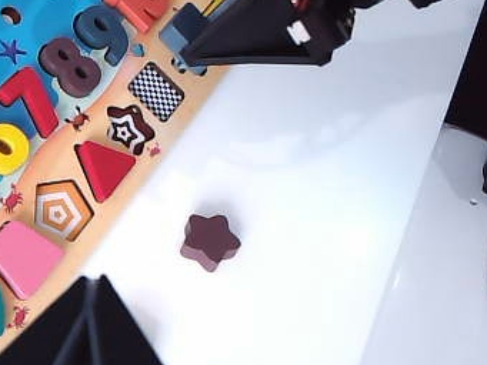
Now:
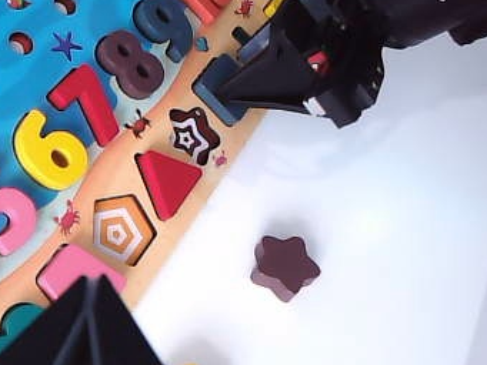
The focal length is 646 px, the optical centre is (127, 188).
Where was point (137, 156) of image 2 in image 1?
[77, 146]
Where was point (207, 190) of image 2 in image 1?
[141, 177]
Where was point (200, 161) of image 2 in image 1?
[136, 152]
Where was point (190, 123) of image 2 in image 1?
[127, 119]
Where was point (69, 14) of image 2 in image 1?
[14, 24]
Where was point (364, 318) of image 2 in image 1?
[283, 286]
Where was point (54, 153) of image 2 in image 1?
out of view
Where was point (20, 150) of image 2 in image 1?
out of view
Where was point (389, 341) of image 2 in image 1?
[305, 306]
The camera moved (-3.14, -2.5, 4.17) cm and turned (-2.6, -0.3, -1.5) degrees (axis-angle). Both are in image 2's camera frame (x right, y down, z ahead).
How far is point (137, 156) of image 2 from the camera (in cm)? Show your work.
In image 1: (77, 146)
Lens distortion: small
Without the rotation = (77, 146) rotated by (2.6, 0.3, 1.5) degrees = (82, 115)
Parallax in x = 82 − 137 = -55 px
Pixels from centre = 82 − 127 = -45 px
Depth = (focal length × move right − pixels from centre × move ahead) ÷ parallax = (646 × (-3.14) − (-45) × 4.17) ÷ (-55) = (-2028.44 − (-187.65)) ÷ (-55) = -1840.79 ÷ (-55) = 33.5 cm
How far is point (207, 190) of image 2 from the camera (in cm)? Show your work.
In image 1: (141, 177)
Lens distortion: small
Without the rotation = (141, 177) rotated by (2.6, 0.3, 1.5) degrees = (145, 148)
Parallax in x = 145 − 207 = -62 px
Pixels from centre = 145 − 127 = 18 px
Depth = (focal length × move right − pixels from centre × move ahead) ÷ parallax = (646 × (-3.14) − 18 × 4.17) ÷ (-62) = (-2028.44 − 75.06) ÷ (-62) = -2103.5 ÷ (-62) = 33.9 cm
